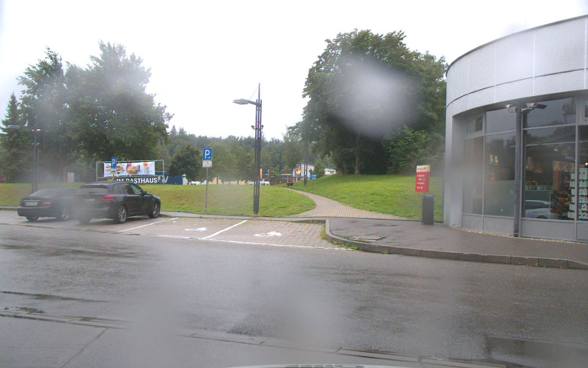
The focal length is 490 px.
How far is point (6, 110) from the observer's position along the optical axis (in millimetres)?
46192

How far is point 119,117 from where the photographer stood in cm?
5090

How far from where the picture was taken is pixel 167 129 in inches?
2145

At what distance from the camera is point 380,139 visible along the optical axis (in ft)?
168

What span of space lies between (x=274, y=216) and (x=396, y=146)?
893 inches

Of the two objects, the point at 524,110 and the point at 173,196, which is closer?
the point at 524,110

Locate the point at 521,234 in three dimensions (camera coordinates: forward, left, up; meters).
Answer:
(13.80, -6.21, -1.42)

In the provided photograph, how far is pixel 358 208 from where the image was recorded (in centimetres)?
2400

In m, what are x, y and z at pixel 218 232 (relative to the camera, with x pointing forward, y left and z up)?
(16.22, 2.62, -1.62)

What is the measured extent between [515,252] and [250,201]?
18.2 m

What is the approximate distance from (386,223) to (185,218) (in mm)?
9231

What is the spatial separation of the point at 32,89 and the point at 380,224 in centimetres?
4961

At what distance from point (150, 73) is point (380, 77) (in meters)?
27.2

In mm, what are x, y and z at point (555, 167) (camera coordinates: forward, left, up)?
(19458, -10123, 499)

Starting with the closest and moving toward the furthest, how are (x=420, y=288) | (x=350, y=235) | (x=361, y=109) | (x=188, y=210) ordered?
(x=420, y=288)
(x=350, y=235)
(x=188, y=210)
(x=361, y=109)

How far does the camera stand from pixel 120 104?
49772 mm

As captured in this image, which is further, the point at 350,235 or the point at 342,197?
the point at 342,197

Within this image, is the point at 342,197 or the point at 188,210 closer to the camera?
the point at 188,210

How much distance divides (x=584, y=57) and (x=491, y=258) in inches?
236

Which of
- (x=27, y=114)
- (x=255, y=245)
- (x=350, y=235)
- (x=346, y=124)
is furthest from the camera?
(x=27, y=114)

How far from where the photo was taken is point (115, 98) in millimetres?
52002

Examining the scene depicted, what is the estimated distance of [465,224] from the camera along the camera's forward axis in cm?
1678

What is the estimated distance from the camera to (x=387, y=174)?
142 feet
